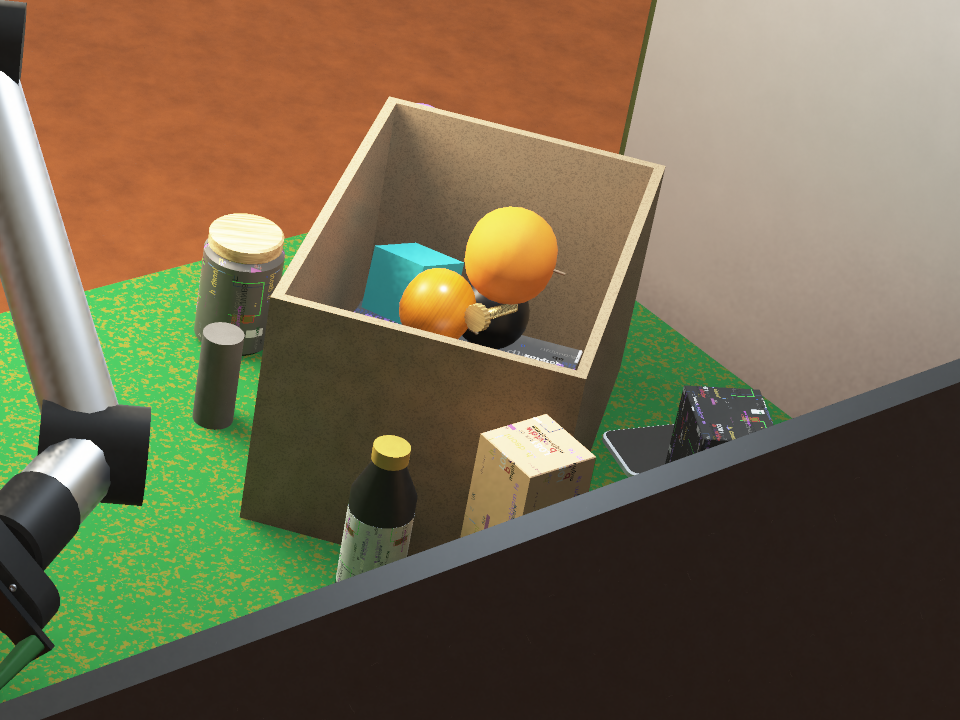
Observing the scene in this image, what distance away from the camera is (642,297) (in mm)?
3023

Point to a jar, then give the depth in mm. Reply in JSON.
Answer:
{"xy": [240, 276], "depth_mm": 2455}

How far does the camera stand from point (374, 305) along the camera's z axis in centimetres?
243.5

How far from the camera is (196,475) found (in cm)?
234.6

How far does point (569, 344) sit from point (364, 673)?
1.086 meters

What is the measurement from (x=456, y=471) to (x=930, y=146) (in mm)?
677

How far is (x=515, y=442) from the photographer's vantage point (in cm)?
210.7

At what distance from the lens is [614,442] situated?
2475mm

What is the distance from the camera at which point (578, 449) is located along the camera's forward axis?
211.3 cm

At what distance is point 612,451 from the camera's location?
246.7cm

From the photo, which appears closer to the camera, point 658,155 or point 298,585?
point 298,585

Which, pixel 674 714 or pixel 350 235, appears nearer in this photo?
pixel 674 714

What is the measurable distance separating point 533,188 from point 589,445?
250 millimetres

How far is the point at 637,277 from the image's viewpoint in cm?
249.4

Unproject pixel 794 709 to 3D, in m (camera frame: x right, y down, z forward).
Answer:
(0.214, 0.238, 1.869)

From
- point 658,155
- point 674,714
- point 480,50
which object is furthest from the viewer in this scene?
point 480,50

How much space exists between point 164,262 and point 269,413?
167.6 cm

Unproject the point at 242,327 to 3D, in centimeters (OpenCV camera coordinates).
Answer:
(-21.5, -2.9, 248.5)

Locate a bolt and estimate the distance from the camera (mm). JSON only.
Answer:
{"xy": [484, 315], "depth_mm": 2330}
